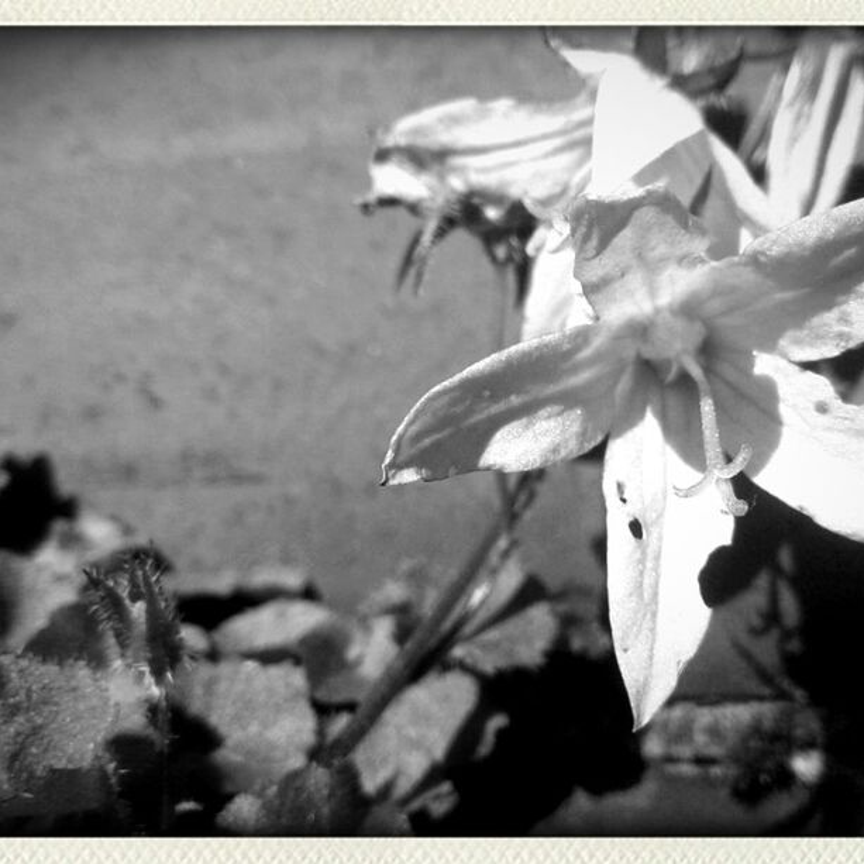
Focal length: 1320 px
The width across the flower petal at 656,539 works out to 0.5 cm.
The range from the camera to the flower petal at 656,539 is 5.8 cm.
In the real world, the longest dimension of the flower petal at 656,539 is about 1.5 cm.
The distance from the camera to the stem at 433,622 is 7.0 cm.
